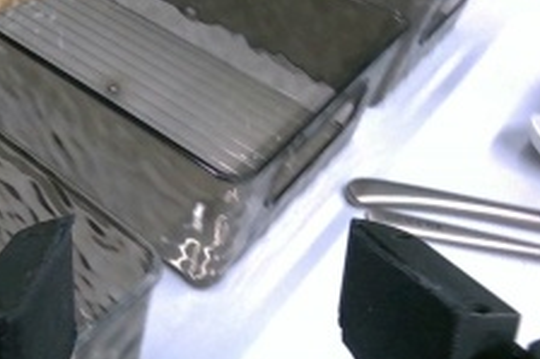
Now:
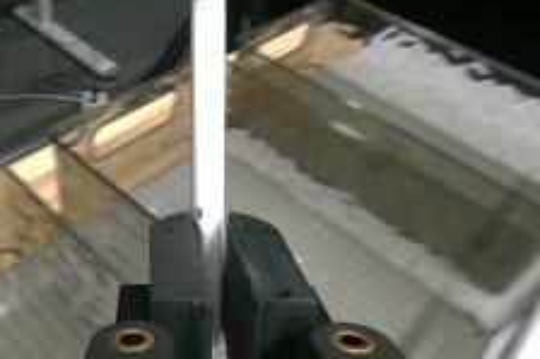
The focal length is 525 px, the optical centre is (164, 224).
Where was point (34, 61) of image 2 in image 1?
out of view
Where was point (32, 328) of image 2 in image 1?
out of view
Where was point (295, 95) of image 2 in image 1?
out of view
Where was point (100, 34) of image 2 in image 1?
out of view
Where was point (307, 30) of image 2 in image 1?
out of view
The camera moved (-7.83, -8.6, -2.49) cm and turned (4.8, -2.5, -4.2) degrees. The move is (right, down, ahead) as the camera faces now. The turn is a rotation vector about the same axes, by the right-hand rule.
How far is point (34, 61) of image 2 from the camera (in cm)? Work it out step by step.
In image 1: out of view, so can't triangulate
Depth by eye ~ 170.2 cm
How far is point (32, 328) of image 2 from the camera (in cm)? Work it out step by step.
In image 1: out of view, so can't triangulate
Depth by eye ~ 30.6 cm
